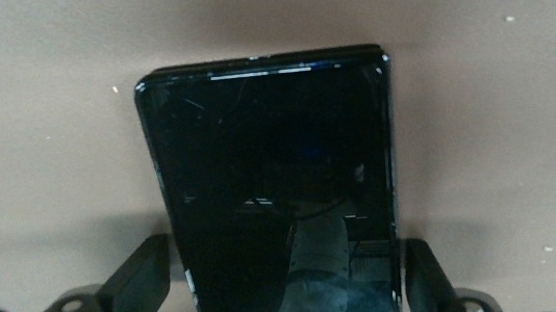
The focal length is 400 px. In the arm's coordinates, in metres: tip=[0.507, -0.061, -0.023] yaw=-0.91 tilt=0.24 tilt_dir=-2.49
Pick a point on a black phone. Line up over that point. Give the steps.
Black phone: at (275, 197)
Spot straight below the gripper: (291, 250)
Offset right in the picture ~ -0.002 m
Offset up in the picture ~ 0.043 m
Picture right, in the arm's axes = (cos(yaw), sin(yaw)) = (cos(-0.91), sin(-0.91)) = (0.614, -0.790)
Picture up, in the arm's axes = (-sin(yaw), cos(yaw)) = (0.790, 0.614)
Move = offset right * picture right + offset up * picture up = -0.002 * (0.614, -0.790) + 0.043 * (0.790, 0.614) = (0.033, 0.028) m
Goal = tip + move = (0.507, -0.061) + (0.033, 0.028) = (0.540, -0.033) m
Length of the move = sqrt(0.033**2 + 0.028**2) = 0.043 m
Already lined up (within 0.02 m)? 0.043 >= 0.02, so no
